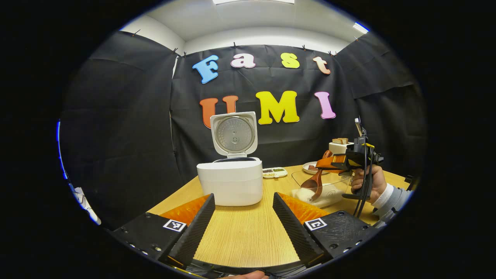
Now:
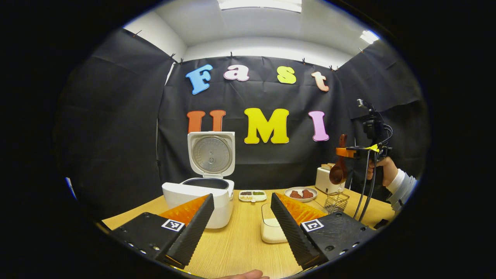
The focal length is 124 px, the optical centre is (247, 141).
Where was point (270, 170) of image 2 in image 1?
[286, 149]
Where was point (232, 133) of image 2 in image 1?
[253, 112]
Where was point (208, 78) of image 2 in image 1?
[216, 67]
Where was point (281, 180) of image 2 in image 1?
[298, 156]
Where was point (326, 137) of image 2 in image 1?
[333, 115]
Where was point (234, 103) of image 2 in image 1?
[244, 88]
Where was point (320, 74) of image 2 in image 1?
[321, 59]
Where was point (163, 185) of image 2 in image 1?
[198, 166]
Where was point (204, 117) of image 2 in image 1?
[217, 104]
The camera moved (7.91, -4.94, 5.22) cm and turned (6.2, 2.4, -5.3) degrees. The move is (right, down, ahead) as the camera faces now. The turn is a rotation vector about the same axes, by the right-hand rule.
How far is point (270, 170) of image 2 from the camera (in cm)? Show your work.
Match in image 1: (286, 149)
Lens distortion: small
Without the rotation = (286, 149) rotated by (-6.2, -2.4, 5.3) degrees = (279, 166)
Shift in x = 279 - 270 = 9 px, too small to triangulate
Estimated depth ≈ 86.1 cm
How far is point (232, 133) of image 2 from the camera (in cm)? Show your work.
Match in image 1: (253, 112)
Lens distortion: too large to triangulate
Estimated depth ≈ 52.2 cm
